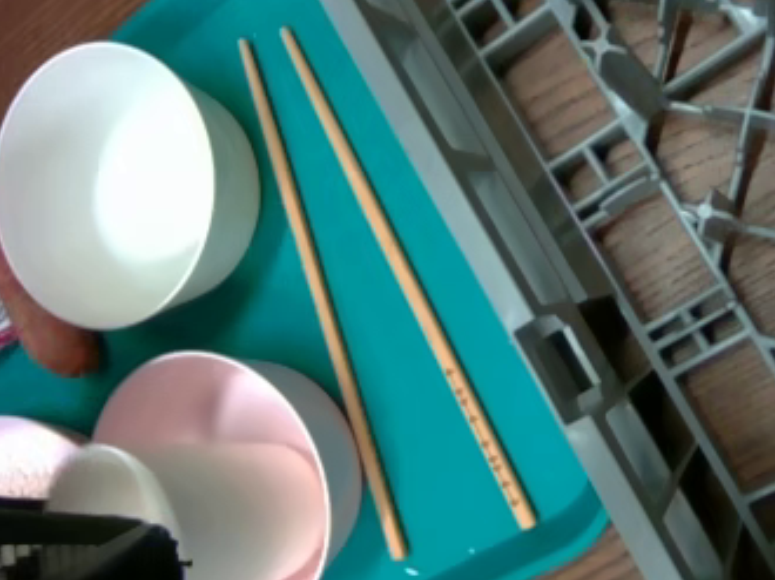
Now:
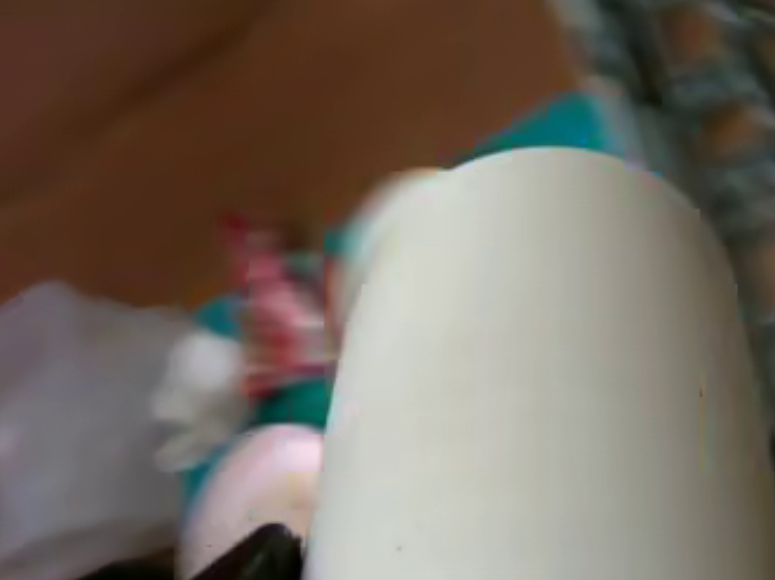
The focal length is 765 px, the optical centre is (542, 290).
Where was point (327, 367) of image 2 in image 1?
[19, 333]
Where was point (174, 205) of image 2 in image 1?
out of view
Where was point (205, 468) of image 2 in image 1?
out of view
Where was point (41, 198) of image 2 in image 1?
out of view
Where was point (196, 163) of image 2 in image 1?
out of view
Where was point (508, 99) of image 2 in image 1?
out of view
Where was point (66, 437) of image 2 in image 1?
out of view
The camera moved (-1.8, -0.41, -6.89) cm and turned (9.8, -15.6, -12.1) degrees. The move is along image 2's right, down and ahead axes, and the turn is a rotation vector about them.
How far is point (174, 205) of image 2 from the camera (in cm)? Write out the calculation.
Same point in image 1: out of view, so can't triangulate
Estimated depth ≈ 66.1 cm
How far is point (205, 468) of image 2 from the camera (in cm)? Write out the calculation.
Same point in image 1: out of view, so can't triangulate
Estimated depth ≈ 55.4 cm
